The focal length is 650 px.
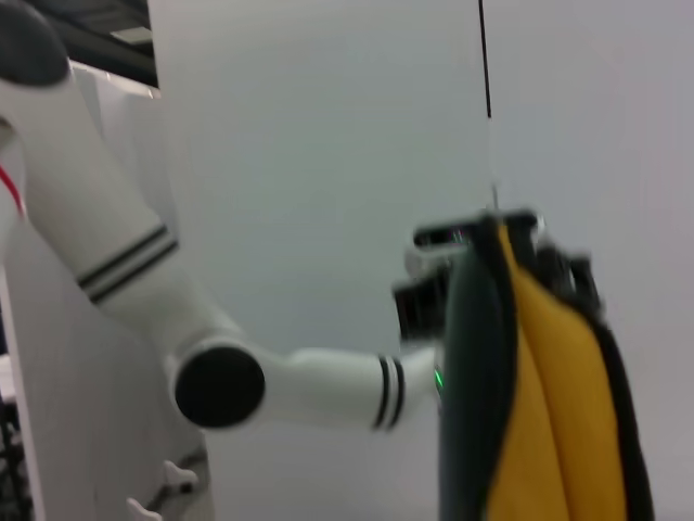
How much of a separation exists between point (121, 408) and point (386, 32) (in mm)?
2309

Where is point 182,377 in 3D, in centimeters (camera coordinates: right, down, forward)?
(-11.5, 7.7, 44.1)

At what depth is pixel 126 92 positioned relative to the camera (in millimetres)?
2850

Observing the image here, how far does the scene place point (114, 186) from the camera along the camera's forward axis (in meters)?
0.442

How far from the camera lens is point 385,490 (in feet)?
2.636

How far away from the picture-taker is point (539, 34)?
2.319ft

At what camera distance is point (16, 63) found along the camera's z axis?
0.410 m

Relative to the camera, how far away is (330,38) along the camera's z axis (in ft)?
2.477

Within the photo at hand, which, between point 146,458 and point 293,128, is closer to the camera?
point 293,128

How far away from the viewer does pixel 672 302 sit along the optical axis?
712mm

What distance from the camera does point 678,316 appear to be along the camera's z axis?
2.339ft

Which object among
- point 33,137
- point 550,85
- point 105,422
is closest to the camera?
point 33,137

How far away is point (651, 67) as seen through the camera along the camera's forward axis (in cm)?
68.9

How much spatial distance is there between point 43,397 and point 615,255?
2027 mm

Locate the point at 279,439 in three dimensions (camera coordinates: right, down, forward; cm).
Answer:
(-9.4, 22.1, 82.2)

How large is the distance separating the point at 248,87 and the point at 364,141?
6.09 inches

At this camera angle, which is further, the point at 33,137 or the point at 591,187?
the point at 591,187

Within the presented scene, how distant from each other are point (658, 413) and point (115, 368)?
7.574ft

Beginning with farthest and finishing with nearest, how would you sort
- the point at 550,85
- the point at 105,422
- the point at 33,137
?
the point at 105,422
the point at 550,85
the point at 33,137

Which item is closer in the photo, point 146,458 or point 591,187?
point 591,187

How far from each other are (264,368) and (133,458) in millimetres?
2529

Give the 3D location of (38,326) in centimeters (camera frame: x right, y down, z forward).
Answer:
(-104.0, 21.0, 218.5)

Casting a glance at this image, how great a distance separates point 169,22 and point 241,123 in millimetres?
148
